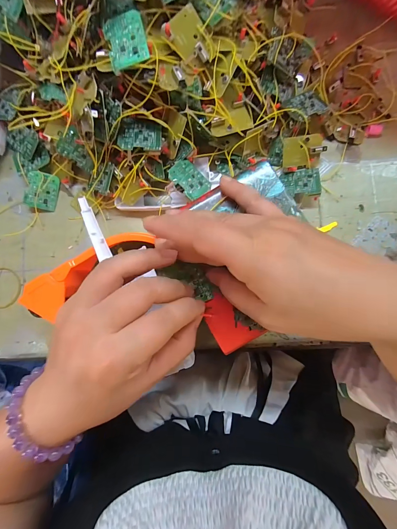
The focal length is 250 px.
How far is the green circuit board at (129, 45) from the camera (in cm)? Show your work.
Opposite edges: (119, 14), (133, 66)
Actual size: about 4.6 cm
Apparent size = sqrt((133 - 119)^2 + (66 - 14)^2) = 54 px
Distance from the camera = focal length * actual size / apparent size = 250 * 4.6 / 54 = 21.3 cm
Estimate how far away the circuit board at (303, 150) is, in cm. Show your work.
Opposite edges: (282, 149), (326, 149)
Actual size: about 4.8 cm
Apparent size = 326 - 282 = 44 px
Distance from the camera = focal length * actual size / apparent size = 250 * 4.8 / 44 = 27.3 cm
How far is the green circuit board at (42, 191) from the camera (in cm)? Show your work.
Opposite edges: (45, 173), (38, 210)
Actual size: about 4.5 cm
Apparent size = sqrt((45 - 38)^2 + (210 - 173)^2) = 38 px
Distance from the camera = focal length * actual size / apparent size = 250 * 4.5 / 38 = 29.6 cm
